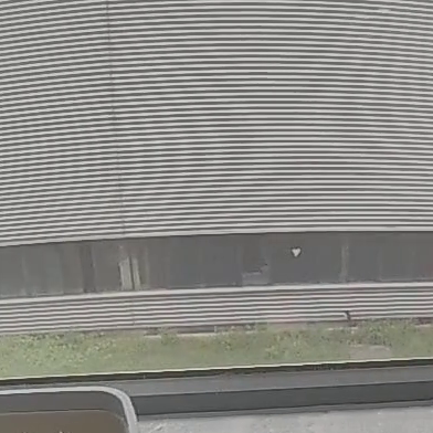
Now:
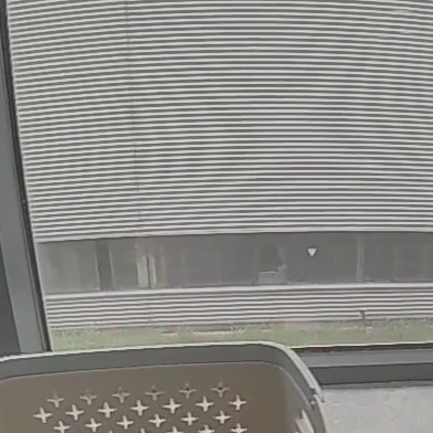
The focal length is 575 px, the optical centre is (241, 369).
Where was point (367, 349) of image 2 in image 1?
[294, 370]
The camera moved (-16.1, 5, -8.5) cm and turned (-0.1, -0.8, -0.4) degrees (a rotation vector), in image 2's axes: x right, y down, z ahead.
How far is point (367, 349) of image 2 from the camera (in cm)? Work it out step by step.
In image 1: (294, 370)
Lens distortion: small
Corrected for the turn = (294, 370) rotated by (0.1, 0.8, 0.4) degrees = (302, 369)
Disparity in x = 302 − 367 = -65 px
Pixels from centre = 302 − 241 = 61 px
Depth = (focal length × move right − pixels from centre × move ahead) / disparity = (575 × (-16.1) − 61 × (-8.5)) / (-65) = (-9257.5 − (-518.5)) / (-65) = -8739 / (-65) = 134.4 cm
